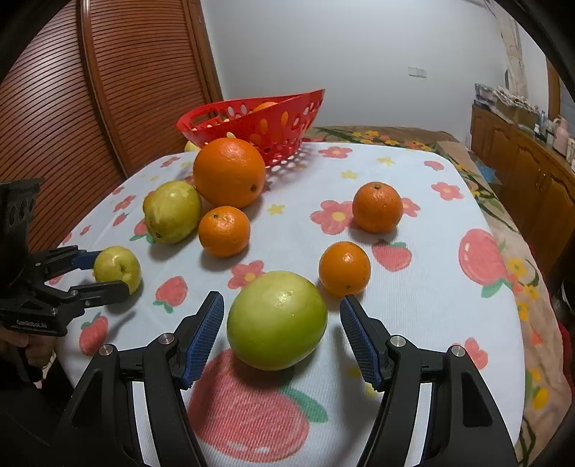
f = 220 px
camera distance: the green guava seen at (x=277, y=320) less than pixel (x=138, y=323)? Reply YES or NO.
YES
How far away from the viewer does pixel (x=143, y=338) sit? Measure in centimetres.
14.1 centimetres, roughly.
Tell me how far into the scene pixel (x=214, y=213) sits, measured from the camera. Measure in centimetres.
It's 18.1 centimetres away.
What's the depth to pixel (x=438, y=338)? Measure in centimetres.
It's 10.7 centimetres away.
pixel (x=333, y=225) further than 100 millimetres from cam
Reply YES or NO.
YES
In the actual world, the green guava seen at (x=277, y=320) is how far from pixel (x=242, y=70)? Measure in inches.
Approximately 96.3 inches.
